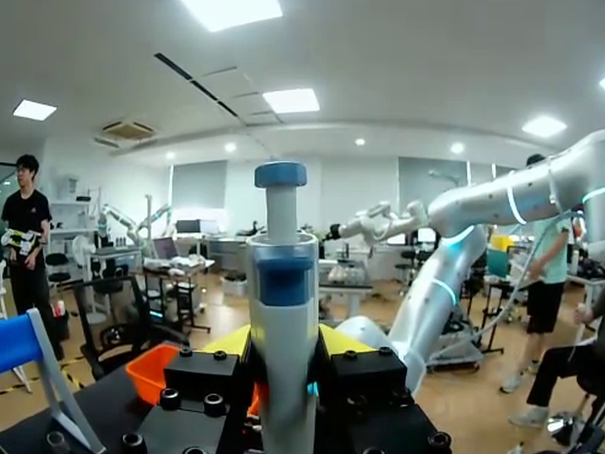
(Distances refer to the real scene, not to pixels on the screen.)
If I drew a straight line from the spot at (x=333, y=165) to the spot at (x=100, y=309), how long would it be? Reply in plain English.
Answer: The vector from the spot at (x=333, y=165) to the spot at (x=100, y=309) has a length of 4.72 meters.
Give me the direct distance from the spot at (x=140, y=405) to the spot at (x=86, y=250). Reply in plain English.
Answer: The spot at (x=140, y=405) and the spot at (x=86, y=250) sit about 2.70 meters from each other.
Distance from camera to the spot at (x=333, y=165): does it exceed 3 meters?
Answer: Yes.
